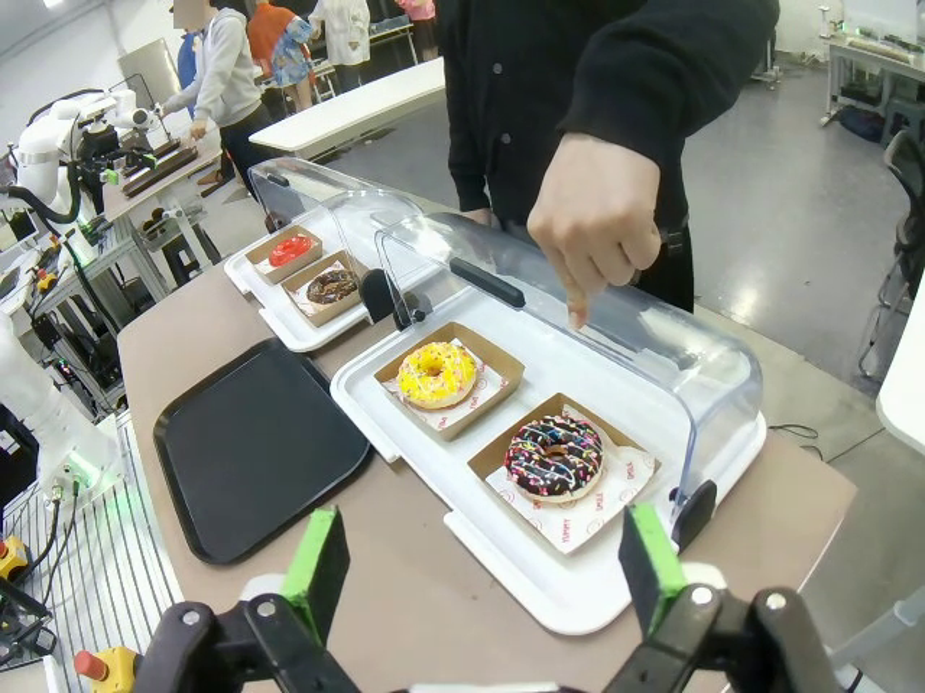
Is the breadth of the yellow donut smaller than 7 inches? yep
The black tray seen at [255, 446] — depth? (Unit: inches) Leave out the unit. 25.1
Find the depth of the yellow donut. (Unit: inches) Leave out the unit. 24.6
